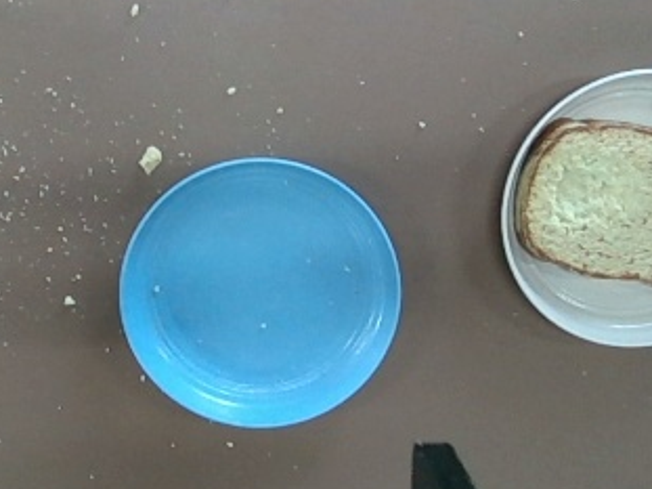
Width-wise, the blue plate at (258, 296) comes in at 7.7 in.
